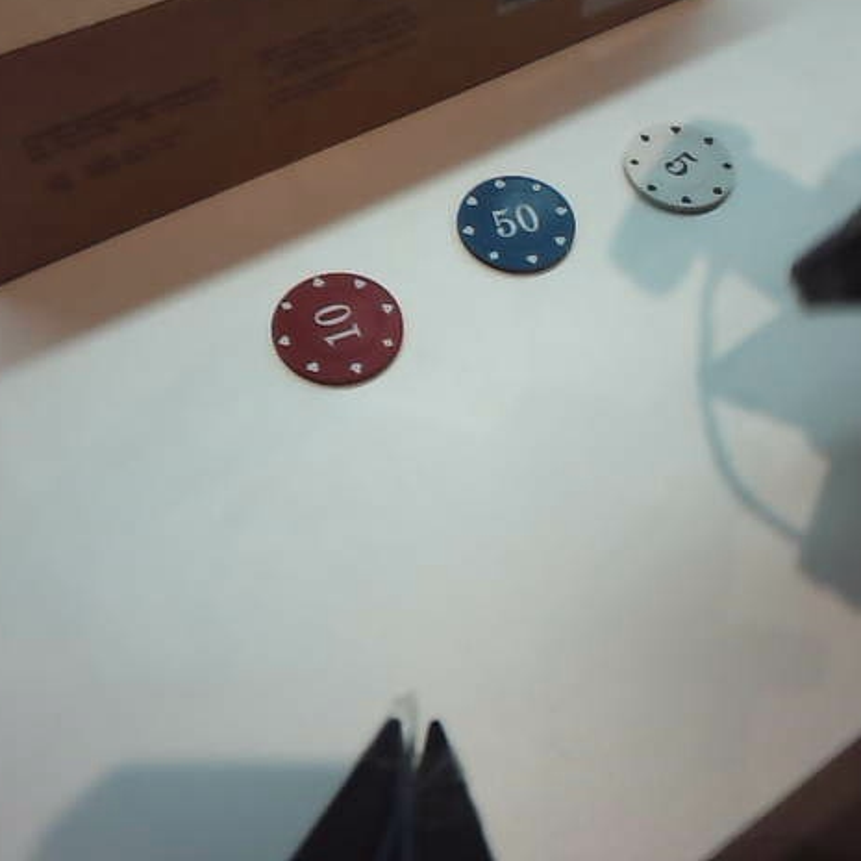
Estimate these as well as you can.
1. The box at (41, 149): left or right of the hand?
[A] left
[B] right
A
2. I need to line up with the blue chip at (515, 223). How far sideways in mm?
right: 15 millimeters
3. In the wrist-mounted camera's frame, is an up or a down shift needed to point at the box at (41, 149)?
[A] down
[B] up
B
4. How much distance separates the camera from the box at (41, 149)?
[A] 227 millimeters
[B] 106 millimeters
A
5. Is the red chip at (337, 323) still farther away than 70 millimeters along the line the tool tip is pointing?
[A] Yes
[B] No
A
